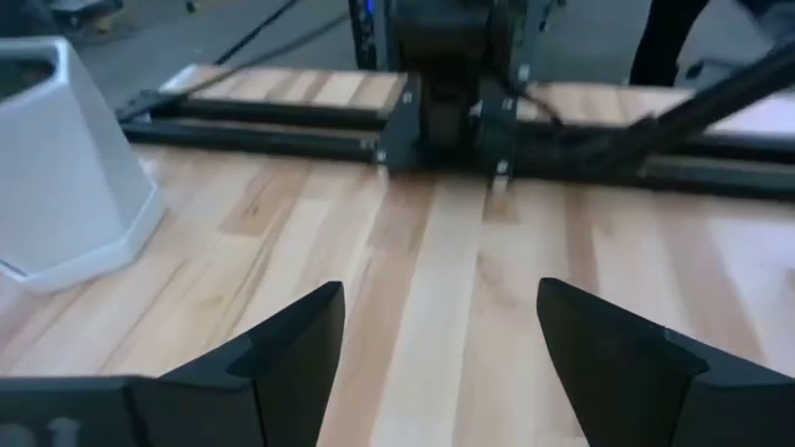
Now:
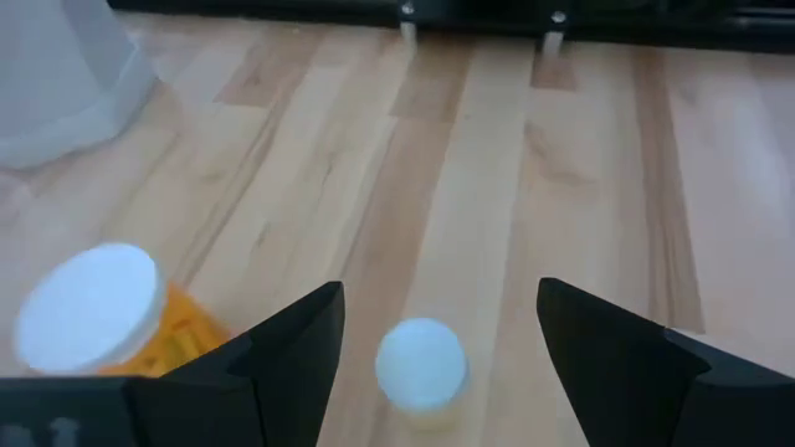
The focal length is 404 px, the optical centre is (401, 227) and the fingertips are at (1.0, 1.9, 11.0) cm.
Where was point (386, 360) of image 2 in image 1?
out of view
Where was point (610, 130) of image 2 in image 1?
[545, 260]
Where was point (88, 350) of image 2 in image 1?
out of view
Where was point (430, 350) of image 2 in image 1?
out of view
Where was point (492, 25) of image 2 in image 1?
[450, 169]
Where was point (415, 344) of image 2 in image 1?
out of view
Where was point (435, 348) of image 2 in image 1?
out of view
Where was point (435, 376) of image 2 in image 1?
out of view
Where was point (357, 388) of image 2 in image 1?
out of view
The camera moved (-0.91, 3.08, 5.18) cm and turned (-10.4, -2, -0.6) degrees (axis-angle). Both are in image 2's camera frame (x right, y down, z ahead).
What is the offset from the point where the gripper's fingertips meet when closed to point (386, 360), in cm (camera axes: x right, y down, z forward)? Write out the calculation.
In image 1: out of view, so can't triangulate
Depth ≈ 11.7 cm
Right of the camera = (x − centre x) × depth ÷ focal length = (386 − 401) × 11.7 ÷ 404 = -0.4 cm
Down from the camera = (y − centre y) × depth ÷ focal length = (360 − 227) × 11.7 ÷ 404 = 3.9 cm
From the fingertips = (right, down, depth) − fingertips = (-0.4, 3.9, 11.7) − (1.0, 1.9, 11.0) = (-1.4, 2.0, 0.7) cm
Between the fingers? no
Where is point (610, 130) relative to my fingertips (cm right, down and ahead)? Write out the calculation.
In image 1: (545, 260)
Lens distortion: small
Corrected for the turn = (545, 260) rotated by (10.4, 2, 0.6) degrees = (561, 188)
Shift in y = 188 − 130 = 58 px
Pixels from centre = 188 − 227 = -39 px
Depth = (focal length × move down − pixels from centre × move ahead) ÷ shift = (404 × 3.08 − (-39) × 5.18) ÷ 58 = (1244.32 − (-202.02)) ÷ 58 = 1446.34 ÷ 58 = 24.9 cm
Right of the camera ≈ 13.1 cm
Down from the camera ≈ -6.0 cm
From the fingertips = (right, down, depth) − fingertips = (13.1, -6.0, 24.9) − (1.0, 1.9, 11.0) = (12.1, -7.9, 13.9) cm
Between the fingers? no
